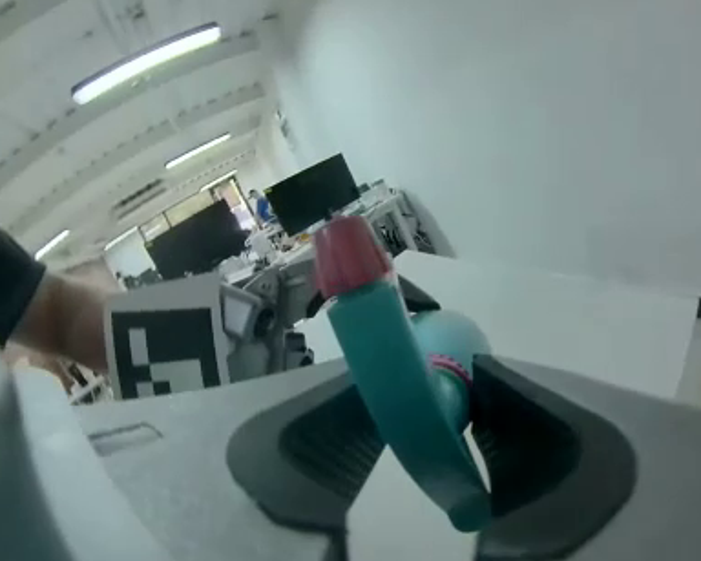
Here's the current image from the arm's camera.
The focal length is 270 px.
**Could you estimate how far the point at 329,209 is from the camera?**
192 cm

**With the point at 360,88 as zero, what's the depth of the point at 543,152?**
-81 cm

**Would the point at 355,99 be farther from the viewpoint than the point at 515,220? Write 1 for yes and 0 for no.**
1

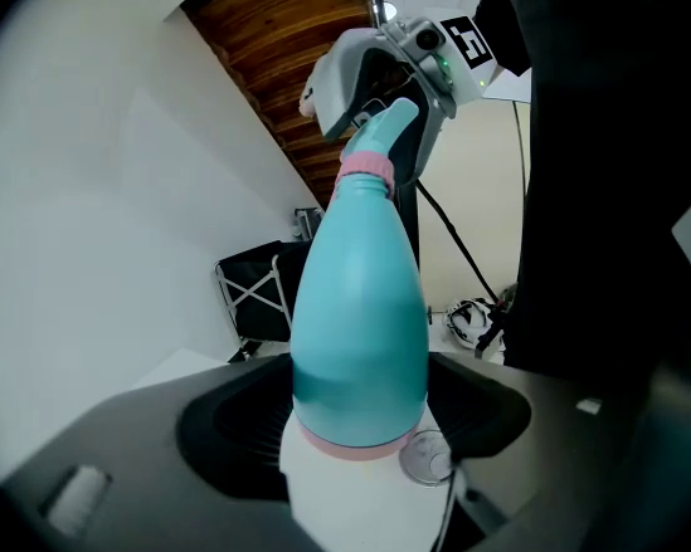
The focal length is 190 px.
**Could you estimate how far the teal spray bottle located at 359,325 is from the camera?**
7 cm

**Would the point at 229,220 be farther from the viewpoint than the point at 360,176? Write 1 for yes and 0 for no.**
1

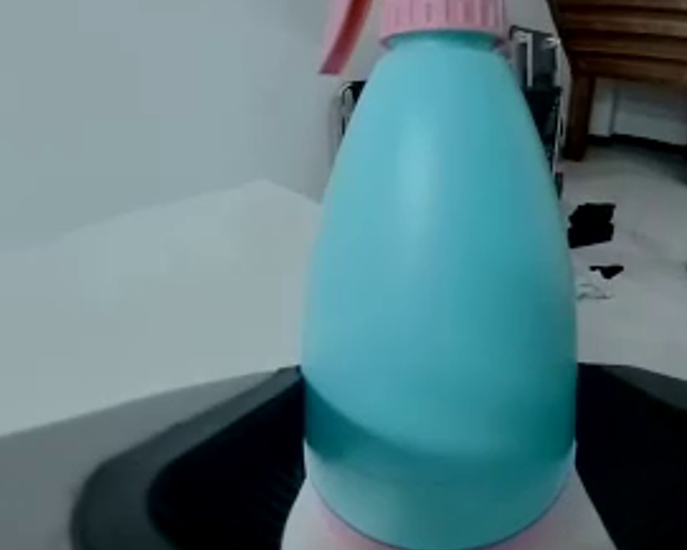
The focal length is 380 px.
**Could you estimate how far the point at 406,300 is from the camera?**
7 cm

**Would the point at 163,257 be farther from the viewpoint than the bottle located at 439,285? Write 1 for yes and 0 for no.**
1

